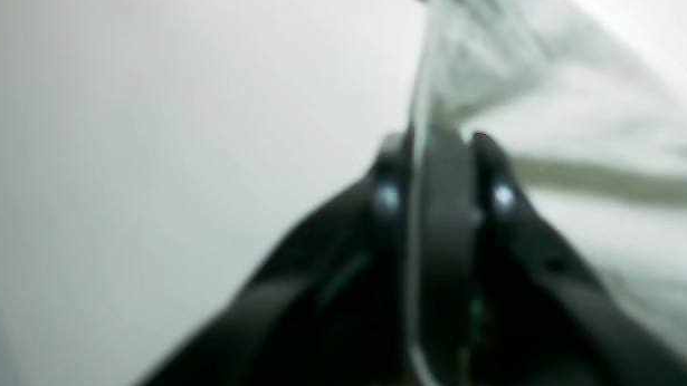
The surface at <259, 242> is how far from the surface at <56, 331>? 0.087 metres.
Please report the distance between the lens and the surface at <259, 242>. 0.240 metres.
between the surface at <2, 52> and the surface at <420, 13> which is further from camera The surface at <2, 52>.
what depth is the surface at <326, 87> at 0.251 metres.
